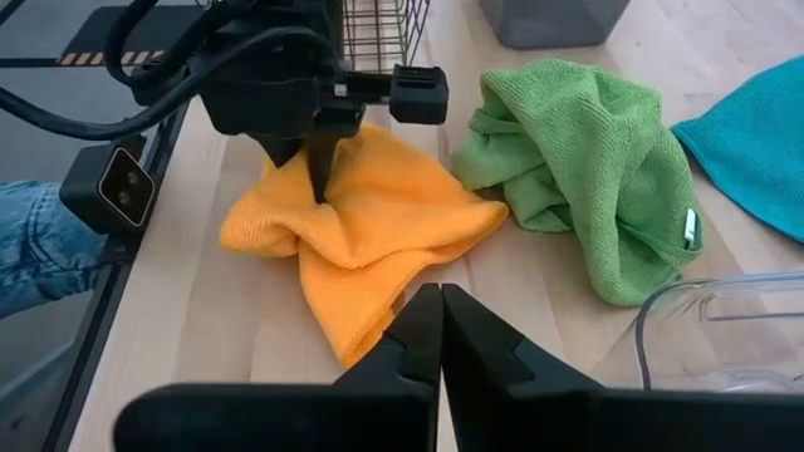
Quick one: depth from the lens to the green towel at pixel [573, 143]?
24.3 cm
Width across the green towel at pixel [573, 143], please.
11.5 cm
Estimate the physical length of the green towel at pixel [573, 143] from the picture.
17.7 cm
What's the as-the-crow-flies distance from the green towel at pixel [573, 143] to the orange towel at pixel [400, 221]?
11.5 cm
